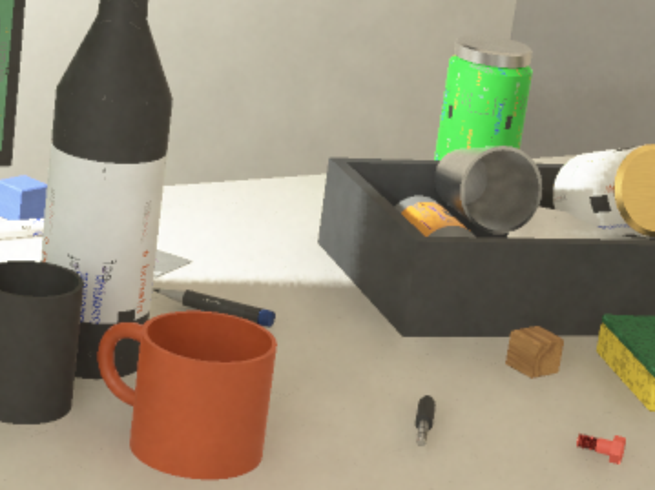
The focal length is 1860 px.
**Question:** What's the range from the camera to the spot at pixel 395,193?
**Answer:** 1.54 m

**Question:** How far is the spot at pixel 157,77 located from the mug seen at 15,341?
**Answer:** 0.19 m

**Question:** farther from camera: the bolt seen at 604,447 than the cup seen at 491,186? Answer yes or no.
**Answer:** No

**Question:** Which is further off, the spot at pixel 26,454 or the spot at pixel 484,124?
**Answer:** The spot at pixel 484,124

